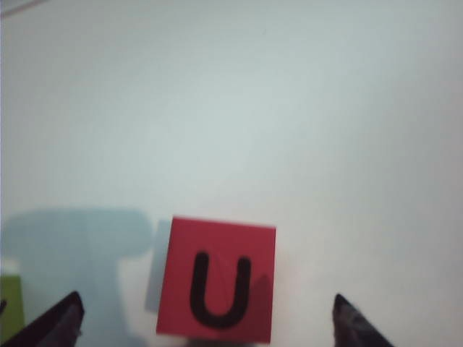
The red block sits 2in from the gripper's fingertips.
